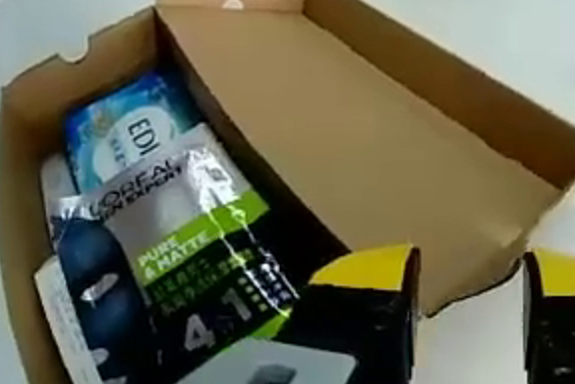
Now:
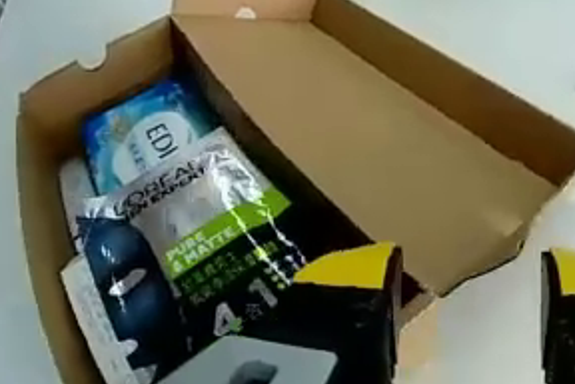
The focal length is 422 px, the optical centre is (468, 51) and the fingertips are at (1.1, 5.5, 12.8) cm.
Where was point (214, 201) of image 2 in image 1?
[190, 202]
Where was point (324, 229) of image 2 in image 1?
[301, 236]
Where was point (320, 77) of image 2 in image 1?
[307, 70]
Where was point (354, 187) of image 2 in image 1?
[342, 188]
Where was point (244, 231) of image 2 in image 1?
[220, 236]
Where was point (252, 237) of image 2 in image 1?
[228, 242]
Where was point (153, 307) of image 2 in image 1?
[125, 316]
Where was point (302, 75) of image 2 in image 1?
[288, 68]
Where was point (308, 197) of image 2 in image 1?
[285, 201]
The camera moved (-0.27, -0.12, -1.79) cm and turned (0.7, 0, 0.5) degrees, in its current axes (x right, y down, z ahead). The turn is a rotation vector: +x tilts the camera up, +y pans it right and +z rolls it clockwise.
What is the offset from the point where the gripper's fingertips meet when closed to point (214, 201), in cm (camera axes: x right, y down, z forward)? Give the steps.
In image 1: (190, 202)
Lens distortion: too large to triangulate
Estimated depth ~ 17.9 cm
Right of the camera ~ -13.1 cm
Down from the camera ~ 7.7 cm
Offset = (right, down, depth) - fingertips = (-13.1, 7.7, 17.9) - (1.1, 5.5, 12.8) = (-14.2, 2.2, 5.1) cm
Between the fingers? no
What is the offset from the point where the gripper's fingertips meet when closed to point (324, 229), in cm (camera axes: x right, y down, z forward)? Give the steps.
In image 1: (301, 236)
Lens distortion: too large to triangulate
Estimated depth ~ 17.7 cm
Right of the camera ~ -6.7 cm
Down from the camera ~ 8.3 cm
Offset = (right, down, depth) - fingertips = (-6.7, 8.3, 17.7) - (1.1, 5.5, 12.8) = (-7.8, 2.8, 4.9) cm
Between the fingers? no
